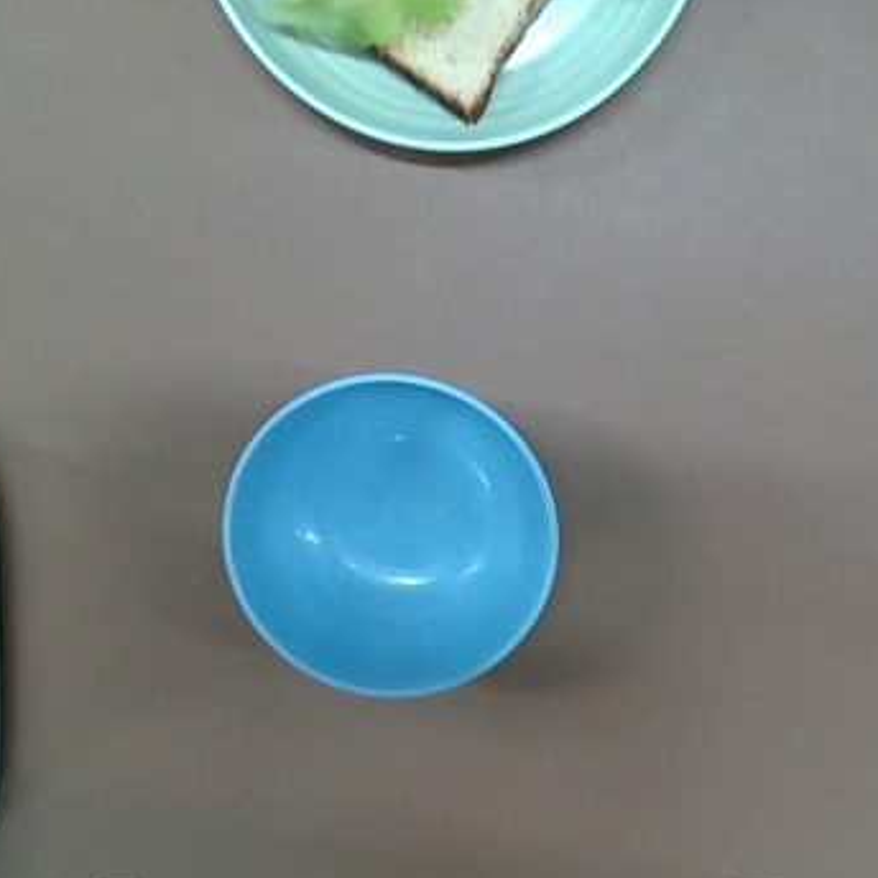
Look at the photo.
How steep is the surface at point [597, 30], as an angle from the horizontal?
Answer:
Approximately 27 degrees
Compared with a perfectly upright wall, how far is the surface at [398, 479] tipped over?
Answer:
Approximately 78 degrees
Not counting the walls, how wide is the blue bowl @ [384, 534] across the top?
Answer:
Approximately 12.4 cm
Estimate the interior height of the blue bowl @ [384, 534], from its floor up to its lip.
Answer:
Approximately 4.0 cm
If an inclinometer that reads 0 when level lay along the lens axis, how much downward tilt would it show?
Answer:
Approximately 80 degrees
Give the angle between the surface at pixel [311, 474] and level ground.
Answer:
Approximately 41 degrees
